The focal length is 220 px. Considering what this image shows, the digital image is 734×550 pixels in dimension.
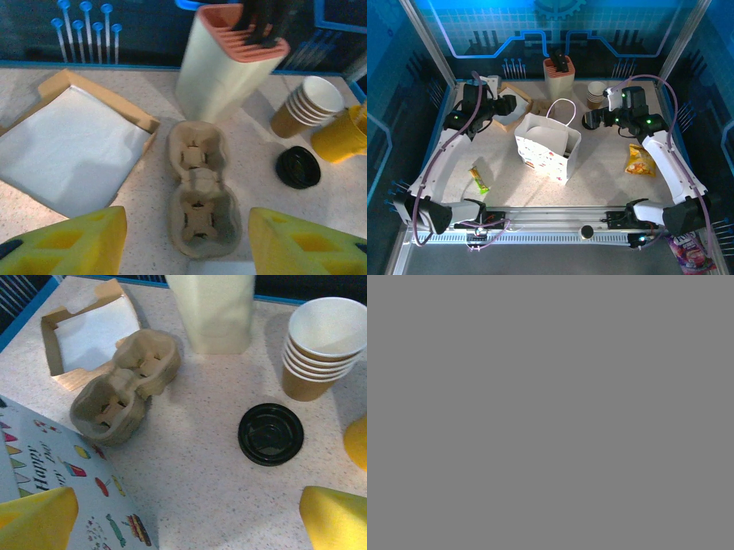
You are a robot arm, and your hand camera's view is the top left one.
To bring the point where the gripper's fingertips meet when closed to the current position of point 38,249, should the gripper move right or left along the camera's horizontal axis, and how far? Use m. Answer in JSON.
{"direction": "left", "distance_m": 0.041}

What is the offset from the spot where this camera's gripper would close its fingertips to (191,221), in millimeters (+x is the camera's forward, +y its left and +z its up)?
(259, -12, -98)

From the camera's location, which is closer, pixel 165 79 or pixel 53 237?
pixel 53 237

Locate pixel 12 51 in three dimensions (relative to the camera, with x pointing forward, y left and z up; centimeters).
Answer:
(45.4, 35.0, 17.5)

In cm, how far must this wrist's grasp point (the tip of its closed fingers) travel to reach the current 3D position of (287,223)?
3.9

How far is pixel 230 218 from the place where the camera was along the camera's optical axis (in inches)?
13.01

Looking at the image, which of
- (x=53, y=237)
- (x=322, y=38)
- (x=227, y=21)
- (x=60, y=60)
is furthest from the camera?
(x=322, y=38)

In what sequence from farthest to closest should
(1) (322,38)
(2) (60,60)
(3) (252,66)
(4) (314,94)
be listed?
(1) (322,38), (2) (60,60), (4) (314,94), (3) (252,66)

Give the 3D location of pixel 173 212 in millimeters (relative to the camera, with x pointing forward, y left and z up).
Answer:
(310, 14, -105)

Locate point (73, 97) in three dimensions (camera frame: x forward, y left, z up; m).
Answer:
(0.438, 0.217, 0.079)

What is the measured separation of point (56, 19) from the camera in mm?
418

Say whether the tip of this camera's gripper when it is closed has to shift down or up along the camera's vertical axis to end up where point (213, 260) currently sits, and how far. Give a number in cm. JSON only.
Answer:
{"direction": "down", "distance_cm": 13.0}

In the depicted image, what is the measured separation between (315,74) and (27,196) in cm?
83.5

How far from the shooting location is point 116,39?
482 millimetres

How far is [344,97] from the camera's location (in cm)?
69.6

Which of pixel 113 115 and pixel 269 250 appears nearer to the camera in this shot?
pixel 269 250

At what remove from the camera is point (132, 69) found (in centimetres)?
53.0

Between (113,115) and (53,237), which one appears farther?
(113,115)

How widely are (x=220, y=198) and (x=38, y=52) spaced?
0.47 m

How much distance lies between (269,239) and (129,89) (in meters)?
0.47

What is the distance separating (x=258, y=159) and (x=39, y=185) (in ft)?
1.37

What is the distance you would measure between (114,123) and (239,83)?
0.24 metres

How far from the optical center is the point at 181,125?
0.38 meters

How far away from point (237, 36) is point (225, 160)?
7.75 inches

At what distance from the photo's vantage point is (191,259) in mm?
358

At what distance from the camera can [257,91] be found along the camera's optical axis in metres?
0.60

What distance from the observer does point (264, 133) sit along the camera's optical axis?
534 mm
